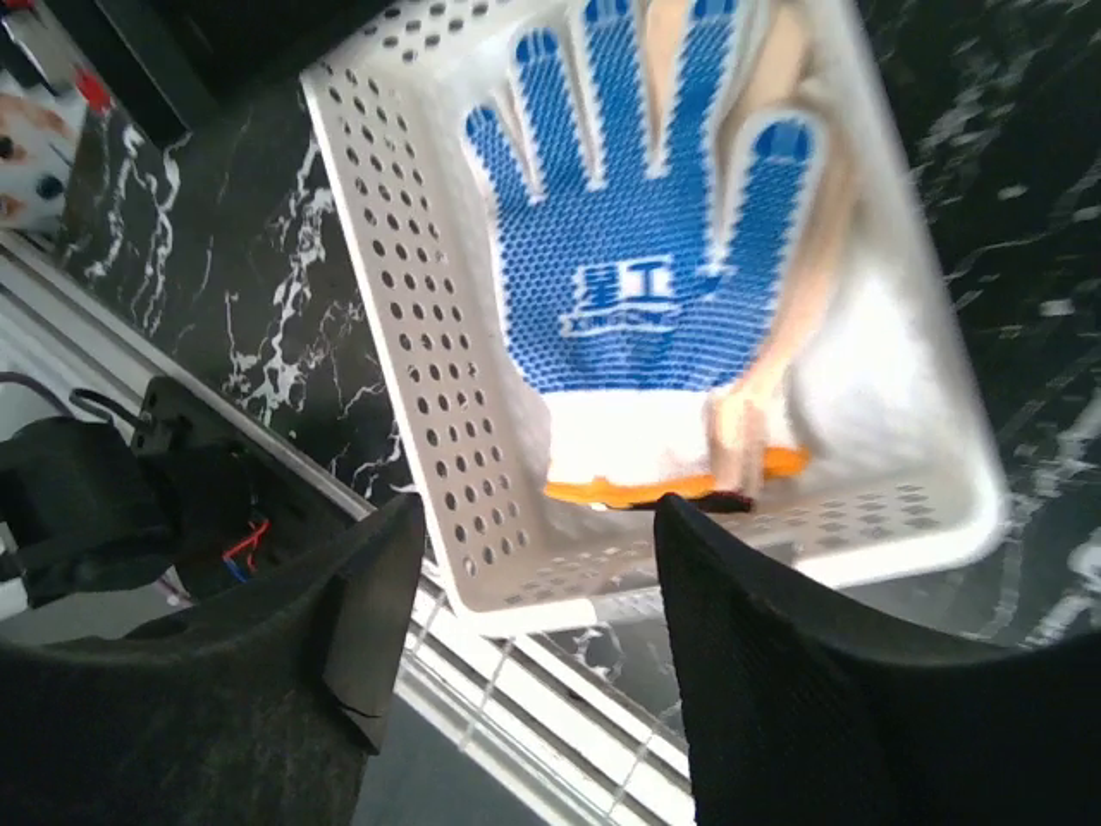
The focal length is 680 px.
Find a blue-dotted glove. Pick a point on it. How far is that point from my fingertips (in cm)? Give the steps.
Where the fingertips would meet: pixel (540, 509), depth ≈ 14.9 cm
Blue-dotted glove: pixel (644, 245), depth ≈ 28.8 cm
Ahead = object depth - fingertip depth = 28.8 - 14.9 = 13.9 cm
Right of the fingertips ≈ 4.2 cm
Down from the fingertips ≈ -9.4 cm
Distance = sqrt(ahead^2 + right^2 + down^2) = sqrt(13.9^2 + 4.2^2 + (-9.4)^2) = 17.3 cm
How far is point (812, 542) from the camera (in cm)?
24.8
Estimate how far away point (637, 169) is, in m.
0.284
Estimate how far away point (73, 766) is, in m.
0.045
